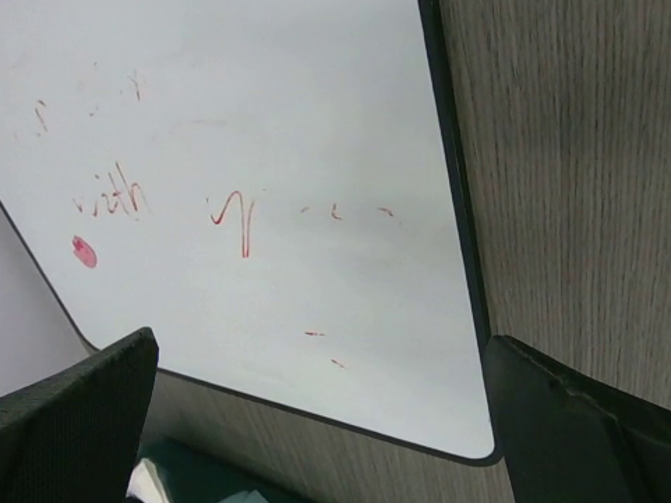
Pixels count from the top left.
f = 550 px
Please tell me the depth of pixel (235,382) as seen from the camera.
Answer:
16.2 inches
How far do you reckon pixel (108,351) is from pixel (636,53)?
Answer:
6.7 inches
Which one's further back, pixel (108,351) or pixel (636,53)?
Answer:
pixel (636,53)
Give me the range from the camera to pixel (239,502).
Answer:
17.9 inches
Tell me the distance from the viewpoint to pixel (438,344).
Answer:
10.7 inches
